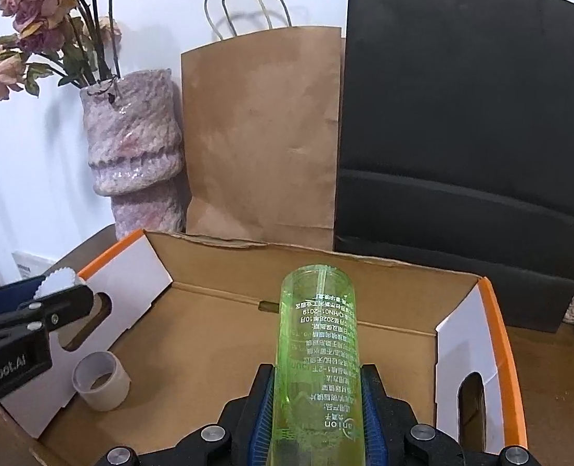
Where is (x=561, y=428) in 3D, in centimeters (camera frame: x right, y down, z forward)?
(21.0, 14.0, 13.9)

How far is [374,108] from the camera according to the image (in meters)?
0.237

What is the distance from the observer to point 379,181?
25.8 centimetres

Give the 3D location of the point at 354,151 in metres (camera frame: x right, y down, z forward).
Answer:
(0.054, -0.069, 0.257)

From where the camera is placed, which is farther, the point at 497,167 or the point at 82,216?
the point at 82,216

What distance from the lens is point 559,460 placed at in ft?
0.386

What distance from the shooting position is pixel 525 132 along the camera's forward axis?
19.3 centimetres

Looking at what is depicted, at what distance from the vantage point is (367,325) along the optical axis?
0.868 ft

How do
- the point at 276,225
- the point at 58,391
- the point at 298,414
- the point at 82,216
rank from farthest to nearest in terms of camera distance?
the point at 82,216, the point at 276,225, the point at 58,391, the point at 298,414

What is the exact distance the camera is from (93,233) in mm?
609

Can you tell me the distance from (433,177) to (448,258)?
7.5 centimetres

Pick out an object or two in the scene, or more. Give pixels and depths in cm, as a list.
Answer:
- green bottle (317, 378): 8.8 cm

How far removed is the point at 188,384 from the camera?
216mm

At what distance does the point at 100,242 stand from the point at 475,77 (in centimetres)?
53.8

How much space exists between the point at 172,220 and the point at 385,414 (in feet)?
1.301

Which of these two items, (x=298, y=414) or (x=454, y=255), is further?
(x=454, y=255)

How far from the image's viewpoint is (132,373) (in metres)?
0.224

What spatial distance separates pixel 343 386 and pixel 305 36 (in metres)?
0.310
